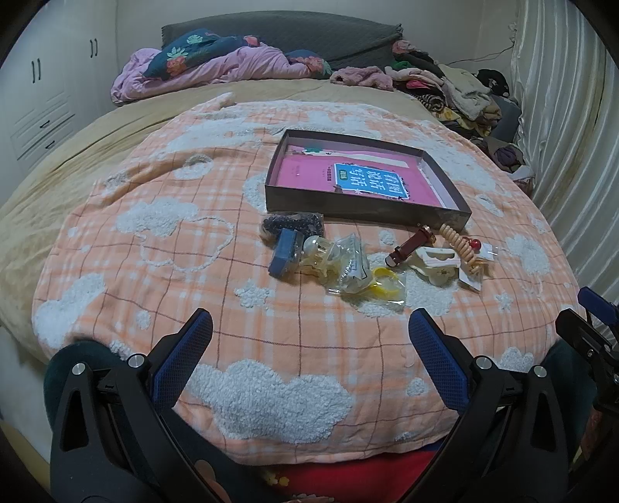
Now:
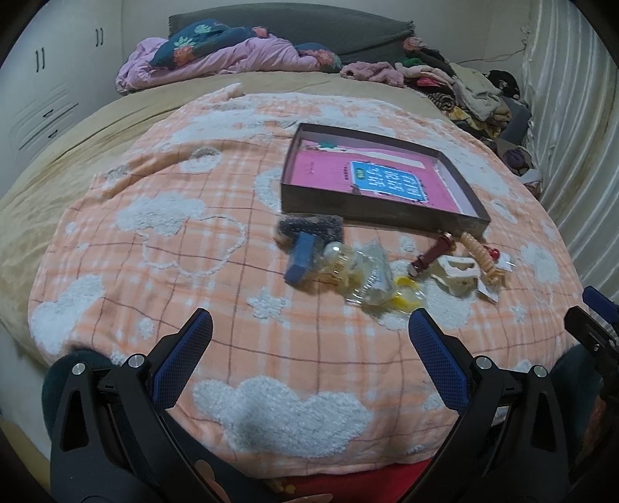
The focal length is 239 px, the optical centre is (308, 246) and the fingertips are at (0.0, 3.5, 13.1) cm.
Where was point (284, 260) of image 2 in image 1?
[269, 255]
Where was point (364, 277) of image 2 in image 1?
[341, 267]
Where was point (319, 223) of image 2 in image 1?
[300, 220]
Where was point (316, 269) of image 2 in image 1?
[296, 260]
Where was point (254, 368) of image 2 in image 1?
[241, 353]
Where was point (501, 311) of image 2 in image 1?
[485, 299]
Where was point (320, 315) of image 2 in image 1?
[301, 304]
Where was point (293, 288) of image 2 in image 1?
[276, 279]
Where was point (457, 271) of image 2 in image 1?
[436, 261]
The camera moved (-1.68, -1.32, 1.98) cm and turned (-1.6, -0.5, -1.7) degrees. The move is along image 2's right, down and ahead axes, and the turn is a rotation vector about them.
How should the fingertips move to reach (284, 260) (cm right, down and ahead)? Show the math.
In image 1: (269, 255)
Lens distortion: small
Corrected for the turn = (269, 255) rotated by (1.6, 0.5, 1.7) degrees = (271, 247)
Disparity in x = 271 - 284 = -13 px
Pixels from centre = 271 - 308 = -37 px
Depth = (focal length * move right - pixels from centre * move ahead) / disparity = (239 * (-1.68) - (-37) * 1.98) / (-13) = (-401.52 - (-73.26)) / (-13) = -328.26 / (-13) = 25.3 cm
Right of the camera = (x - centre x) * depth / focal length = (284 - 308) * 25.3 / 239 = -2.5 cm
Down from the camera = (y - centre y) * depth / focal length = (260 - 246) * 25.3 / 239 = 1.5 cm
Offset = (right, down, depth) - fingertips = (-2.5, 1.5, 25.3) - (0.0, 3.5, 13.1) = (-2.5, -2.0, 12.2) cm
Between the fingers? no
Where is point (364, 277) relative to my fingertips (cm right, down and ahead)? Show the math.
In image 1: (341, 267)
Lens distortion: too large to triangulate
Depth by eye: about 21.3 cm
Right of the camera = (x - centre x) * depth / focal length = (364 - 308) * 21.3 / 239 = 5.0 cm
Down from the camera = (y - centre y) * depth / focal length = (277 - 246) * 21.3 / 239 = 2.8 cm
Offset = (right, down, depth) - fingertips = (5.0, 2.8, 21.3) - (0.0, 3.5, 13.1) = (5.0, -0.7, 8.2) cm
Between the fingers? no
